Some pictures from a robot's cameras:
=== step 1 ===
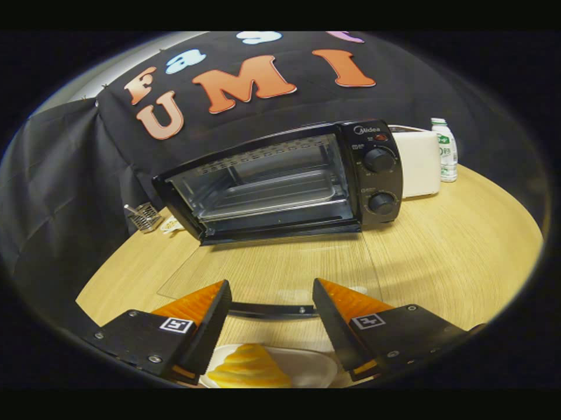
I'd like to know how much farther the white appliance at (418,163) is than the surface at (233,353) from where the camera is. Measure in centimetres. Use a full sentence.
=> Subtracting the depth of the surface at (233,353) from that of the white appliance at (418,163) gives 12.9 cm.
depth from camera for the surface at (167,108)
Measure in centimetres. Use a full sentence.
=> Measured from the camera, the surface at (167,108) is 64.5 cm away.
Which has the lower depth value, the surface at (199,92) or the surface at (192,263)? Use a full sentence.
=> Comparing the surface at (199,92) with the surface at (192,263), the nearer to the camera is the surface at (192,263).
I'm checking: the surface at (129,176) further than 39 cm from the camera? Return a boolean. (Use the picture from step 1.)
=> true
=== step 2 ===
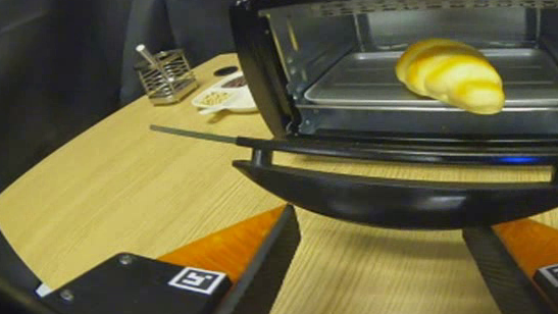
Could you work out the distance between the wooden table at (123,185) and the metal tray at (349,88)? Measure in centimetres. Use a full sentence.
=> The distance separating the wooden table at (123,185) and the metal tray at (349,88) is roughly 31.1 cm.
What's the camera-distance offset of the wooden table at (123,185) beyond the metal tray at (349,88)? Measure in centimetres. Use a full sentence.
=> Relative to the camera, the wooden table at (123,185) is deeper than the metal tray at (349,88) by 9.3 cm.
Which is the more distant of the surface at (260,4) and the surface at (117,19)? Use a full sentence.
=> Of the surface at (260,4) and the surface at (117,19), the more distant from the viewpoint is the surface at (117,19).
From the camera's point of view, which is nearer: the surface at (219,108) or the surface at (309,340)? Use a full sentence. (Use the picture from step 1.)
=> The surface at (219,108) and the surface at (309,340) differ in depth, and the closer of them is the surface at (309,340).
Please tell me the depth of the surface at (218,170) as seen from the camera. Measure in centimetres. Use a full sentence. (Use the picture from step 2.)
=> The z-distance from the camera to the surface at (218,170) is 37.1 cm.
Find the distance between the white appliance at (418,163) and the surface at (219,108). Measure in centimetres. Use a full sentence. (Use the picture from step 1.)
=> The 3D distance between the white appliance at (418,163) and the surface at (219,108) comes to 73.9 cm.
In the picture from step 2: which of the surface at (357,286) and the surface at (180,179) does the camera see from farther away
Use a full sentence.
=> Of the surface at (357,286) and the surface at (180,179), the one farther from the camera is the surface at (180,179).
